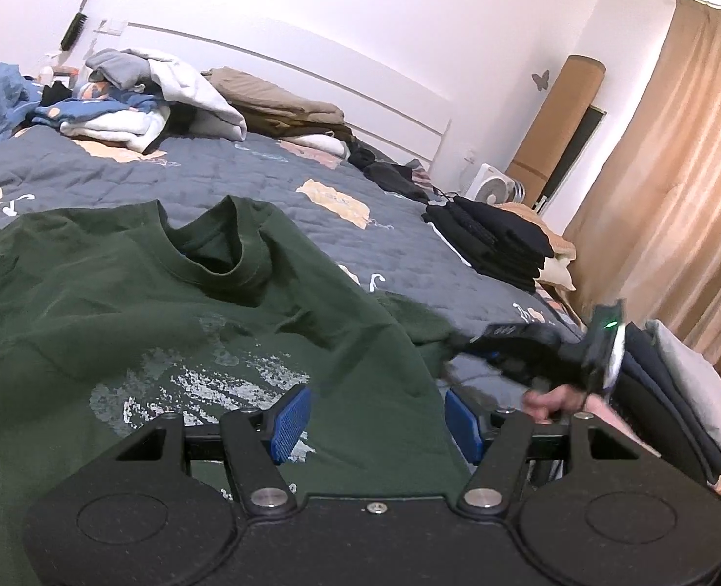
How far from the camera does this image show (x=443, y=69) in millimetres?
1638

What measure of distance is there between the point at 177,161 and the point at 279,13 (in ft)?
3.674

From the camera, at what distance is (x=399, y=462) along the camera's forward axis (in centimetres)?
26.9

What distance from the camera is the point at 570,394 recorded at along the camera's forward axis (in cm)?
27.8

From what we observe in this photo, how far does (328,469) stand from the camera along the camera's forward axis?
241 millimetres

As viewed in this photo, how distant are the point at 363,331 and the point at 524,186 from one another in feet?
6.365

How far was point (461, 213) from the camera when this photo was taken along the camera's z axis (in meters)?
1.043

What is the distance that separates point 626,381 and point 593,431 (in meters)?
0.584

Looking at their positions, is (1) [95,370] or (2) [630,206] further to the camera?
(2) [630,206]

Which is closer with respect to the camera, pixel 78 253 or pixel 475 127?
pixel 78 253

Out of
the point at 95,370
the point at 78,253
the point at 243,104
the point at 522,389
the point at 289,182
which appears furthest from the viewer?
the point at 243,104

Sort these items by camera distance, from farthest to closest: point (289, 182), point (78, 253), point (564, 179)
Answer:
point (564, 179)
point (289, 182)
point (78, 253)

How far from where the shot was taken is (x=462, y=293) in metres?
0.706

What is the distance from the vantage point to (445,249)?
96.0cm

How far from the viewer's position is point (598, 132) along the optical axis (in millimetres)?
1564

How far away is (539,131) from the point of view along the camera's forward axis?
1836mm

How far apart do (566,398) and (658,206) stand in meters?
1.554

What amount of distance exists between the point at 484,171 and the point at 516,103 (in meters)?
0.662

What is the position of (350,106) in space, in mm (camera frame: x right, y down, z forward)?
(-54, -894, 1574)

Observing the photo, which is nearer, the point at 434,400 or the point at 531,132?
the point at 434,400

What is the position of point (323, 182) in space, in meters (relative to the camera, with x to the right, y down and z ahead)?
(-0.106, -0.313, 0.996)

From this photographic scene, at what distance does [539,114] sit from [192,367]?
7.574 ft

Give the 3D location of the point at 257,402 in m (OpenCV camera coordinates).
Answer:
(-0.081, 0.085, 0.266)
